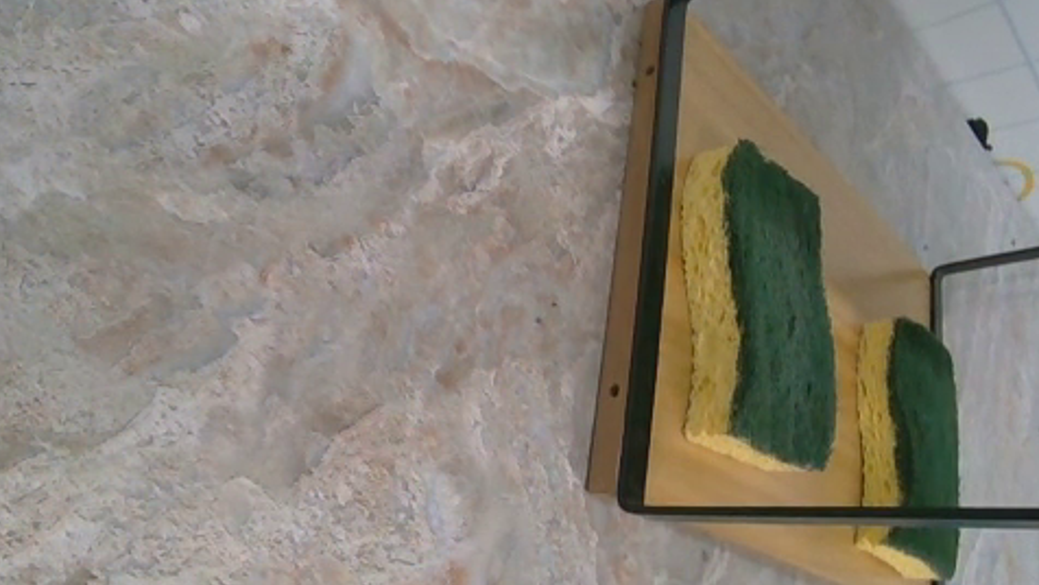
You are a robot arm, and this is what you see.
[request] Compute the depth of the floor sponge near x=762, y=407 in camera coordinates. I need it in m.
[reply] The camera is separated from the floor sponge near x=762, y=407 by 0.294 metres.
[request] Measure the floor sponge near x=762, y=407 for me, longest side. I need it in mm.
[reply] Judging from the image, the floor sponge near x=762, y=407 is about 118 millimetres long.
